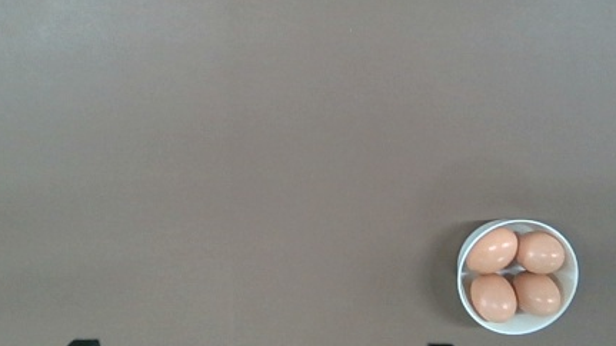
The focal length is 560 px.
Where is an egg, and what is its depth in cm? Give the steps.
Location: (493, 252)
Edge pixels: (475, 271), (514, 231)
Size in the image = sqrt((514 - 475)^2 + (271 - 231)^2) = 56 px
Physical size: about 5.5 cm
Depth = focal length * physical size / size in the image = 560 * 5.5 / 56 = 55.0 cm
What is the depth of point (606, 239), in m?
0.580
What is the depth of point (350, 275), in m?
0.591
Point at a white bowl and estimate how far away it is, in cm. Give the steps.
Location: (522, 323)
Edge pixels: (458, 276), (578, 276)
Size in the image = 578 - 458 = 120 px
Physical size: about 11.7 cm
Depth = focal length * physical size / size in the image = 560 * 11.7 / 120 = 54.6 cm
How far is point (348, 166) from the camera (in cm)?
57.4
